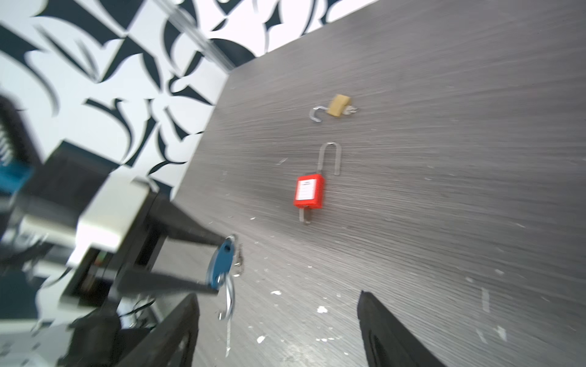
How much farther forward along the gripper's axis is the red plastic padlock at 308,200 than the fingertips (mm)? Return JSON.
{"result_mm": 196}
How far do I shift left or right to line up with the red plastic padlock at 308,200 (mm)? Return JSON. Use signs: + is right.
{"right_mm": 44}
